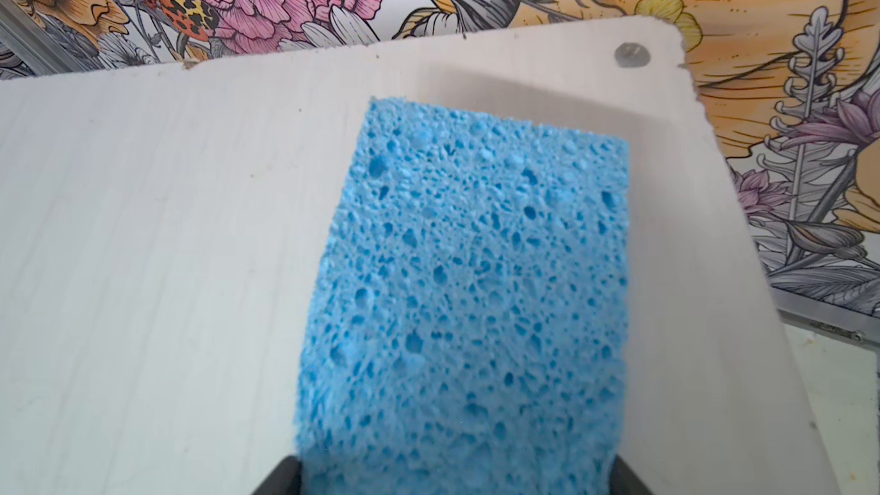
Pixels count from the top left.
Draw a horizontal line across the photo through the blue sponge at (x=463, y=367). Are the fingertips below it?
Yes

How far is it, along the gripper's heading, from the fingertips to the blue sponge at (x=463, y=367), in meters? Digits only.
0.007

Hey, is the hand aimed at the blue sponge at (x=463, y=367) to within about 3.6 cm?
Yes

